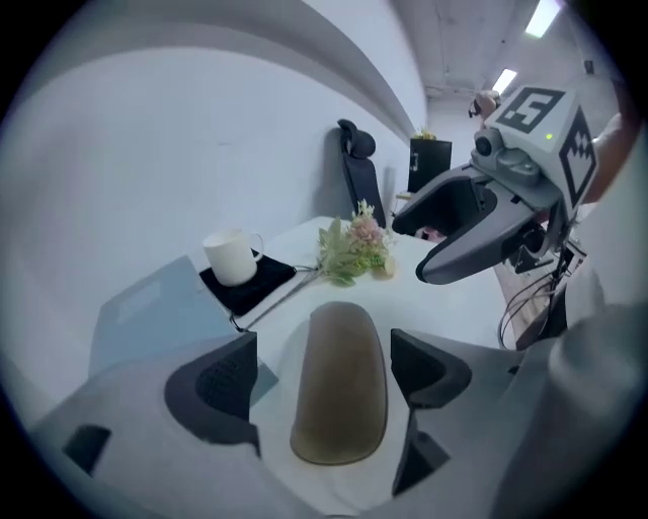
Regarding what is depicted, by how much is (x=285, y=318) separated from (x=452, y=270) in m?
0.217

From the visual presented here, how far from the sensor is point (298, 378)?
0.488 feet

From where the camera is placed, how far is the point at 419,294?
24.4cm

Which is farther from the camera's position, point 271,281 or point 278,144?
point 278,144

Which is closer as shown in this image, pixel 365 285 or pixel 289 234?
pixel 365 285

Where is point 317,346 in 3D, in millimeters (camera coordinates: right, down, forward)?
(-5, 81, 130)

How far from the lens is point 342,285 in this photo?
28.0 cm

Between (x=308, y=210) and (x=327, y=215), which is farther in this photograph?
(x=327, y=215)

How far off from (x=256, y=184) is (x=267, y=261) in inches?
9.84

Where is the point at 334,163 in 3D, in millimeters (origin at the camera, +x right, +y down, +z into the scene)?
(55, -454, 654)

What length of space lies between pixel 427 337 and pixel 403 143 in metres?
1.966

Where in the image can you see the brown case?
(338, 405)

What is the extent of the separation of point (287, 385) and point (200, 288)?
0.591 ft

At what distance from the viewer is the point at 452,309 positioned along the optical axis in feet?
0.672

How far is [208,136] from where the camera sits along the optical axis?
0.844ft

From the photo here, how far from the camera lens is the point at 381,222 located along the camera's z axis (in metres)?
0.860

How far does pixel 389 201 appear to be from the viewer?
125.5cm

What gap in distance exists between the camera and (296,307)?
241 mm
